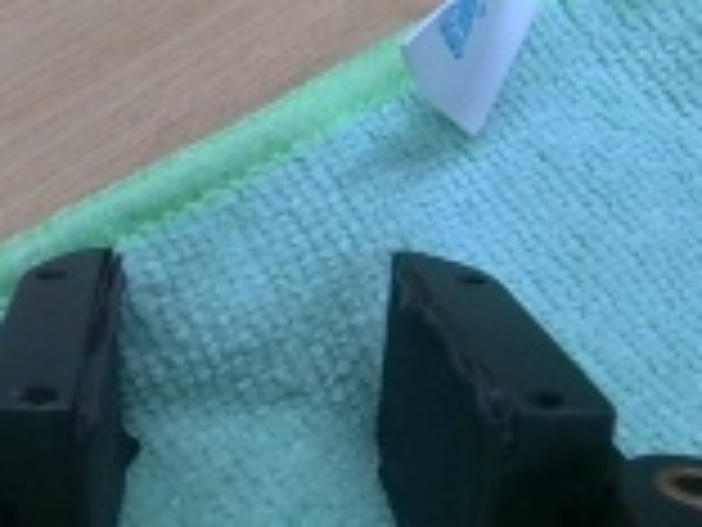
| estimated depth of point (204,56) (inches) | 5.4 |
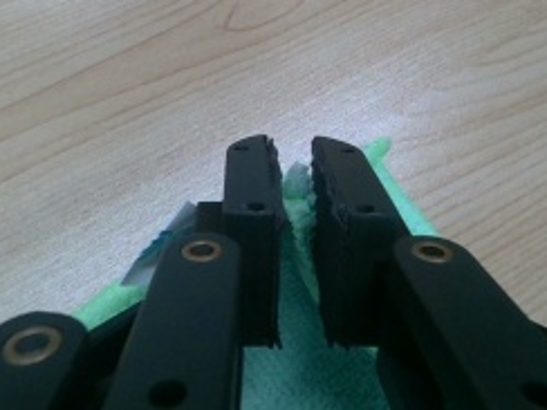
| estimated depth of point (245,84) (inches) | 5.5 |
